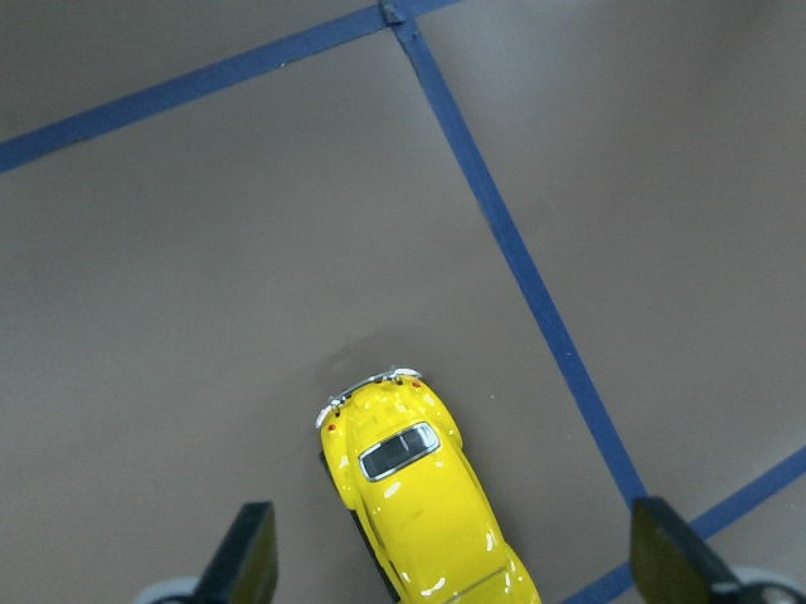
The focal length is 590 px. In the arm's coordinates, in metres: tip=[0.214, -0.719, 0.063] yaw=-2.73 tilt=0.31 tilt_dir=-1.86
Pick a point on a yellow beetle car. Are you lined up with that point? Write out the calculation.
Yellow beetle car: pixel (396, 462)
Where the gripper would land: (428, 495)
Error right in the picture ≈ -0.009 m
Error up in the picture ≈ 0.009 m
Picture right, in the arm's axes = (cos(yaw), sin(yaw)) = (cos(-2.73), sin(-2.73)) = (-0.916, -0.400)
Picture up, in the arm's axes = (-sin(yaw), cos(yaw)) = (0.400, -0.916)
Move = error right × picture right + error up × picture up = -0.009 × (-0.916, -0.400) + 0.009 × (0.400, -0.916) = (0.012, -0.005) m
Goal = tip + move = (0.214, -0.719) + (0.012, -0.005) = (0.226, -0.724) m
Length of the move = √(0.012² + (-0.005)²) = 0.013 m
Lined up (within 0.02 m)? 0.013 < 0.02, so yes
